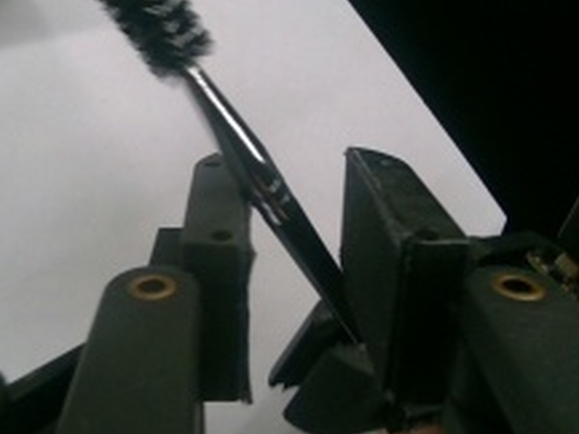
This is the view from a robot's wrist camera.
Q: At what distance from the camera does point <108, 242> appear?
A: 22.4 cm
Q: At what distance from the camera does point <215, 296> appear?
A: 8.1 cm
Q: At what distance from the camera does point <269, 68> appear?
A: 36.1 cm
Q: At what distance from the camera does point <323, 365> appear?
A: 12.1 cm
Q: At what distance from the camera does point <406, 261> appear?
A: 8.0 cm
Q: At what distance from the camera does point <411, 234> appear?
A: 8.1 cm
